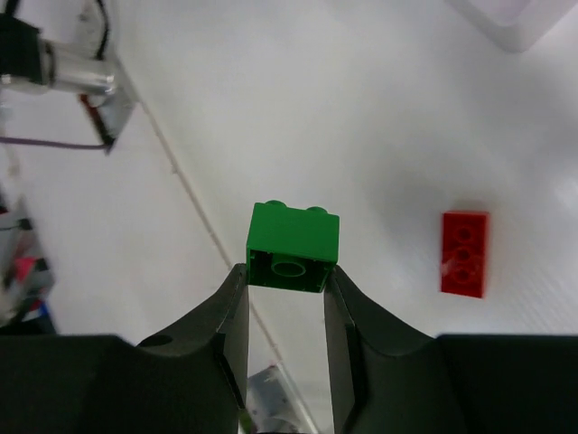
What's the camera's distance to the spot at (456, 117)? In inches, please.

Roughly 10.9 inches.

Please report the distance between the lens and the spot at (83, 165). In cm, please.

The spot at (83, 165) sits about 63.4 centimeters away.

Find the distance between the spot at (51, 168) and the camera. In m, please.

Somewhere near 0.716 meters.

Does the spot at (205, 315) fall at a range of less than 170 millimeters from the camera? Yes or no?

yes

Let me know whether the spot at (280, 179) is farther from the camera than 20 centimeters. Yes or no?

yes

